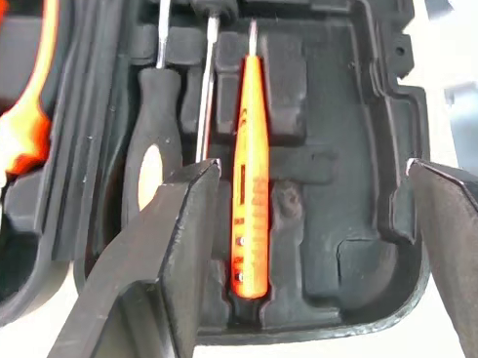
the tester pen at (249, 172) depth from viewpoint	16cm.
